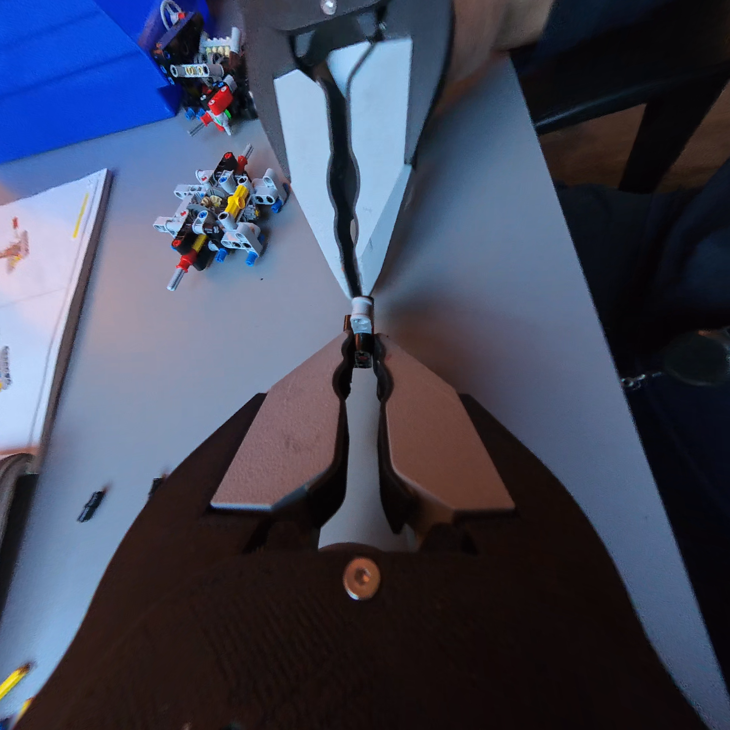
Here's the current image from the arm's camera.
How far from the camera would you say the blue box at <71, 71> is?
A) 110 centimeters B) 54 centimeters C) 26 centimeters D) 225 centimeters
C)
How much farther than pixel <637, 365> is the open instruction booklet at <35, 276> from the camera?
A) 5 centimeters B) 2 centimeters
A)
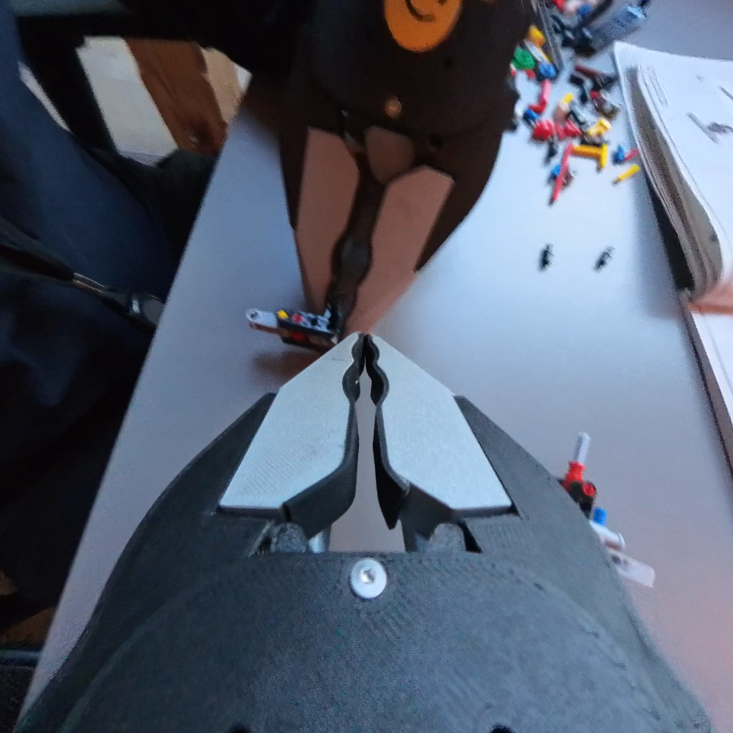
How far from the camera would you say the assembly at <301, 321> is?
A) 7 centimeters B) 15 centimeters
B)
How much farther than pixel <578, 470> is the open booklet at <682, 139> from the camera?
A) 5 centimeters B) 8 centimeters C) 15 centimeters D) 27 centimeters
B)
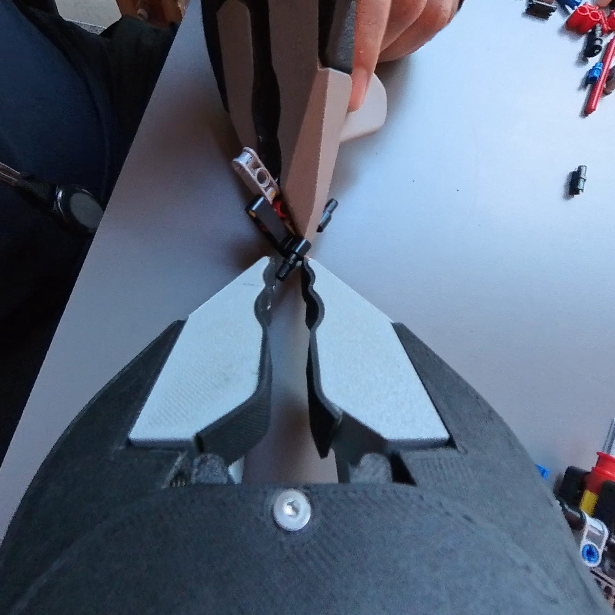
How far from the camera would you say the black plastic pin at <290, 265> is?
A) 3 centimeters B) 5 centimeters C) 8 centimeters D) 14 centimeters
D)
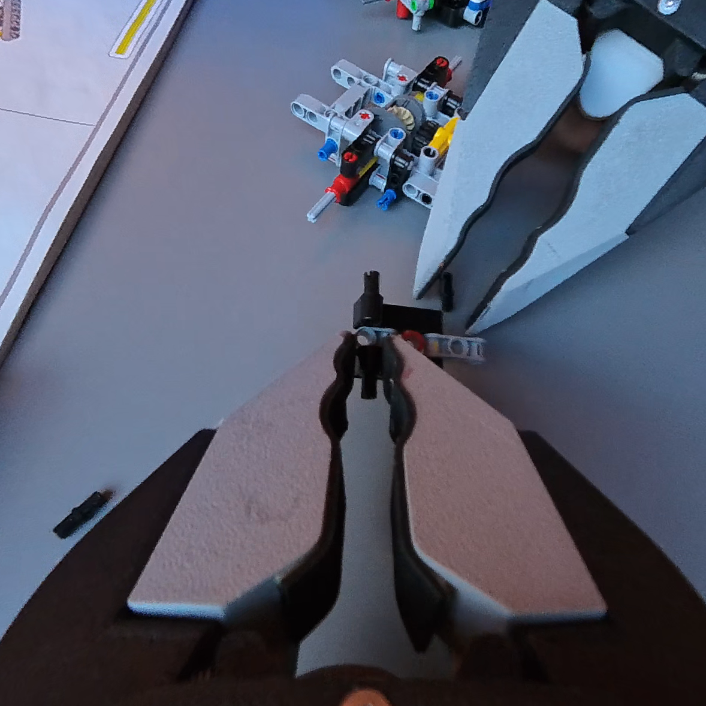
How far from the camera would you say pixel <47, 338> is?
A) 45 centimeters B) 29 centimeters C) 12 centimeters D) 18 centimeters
D)
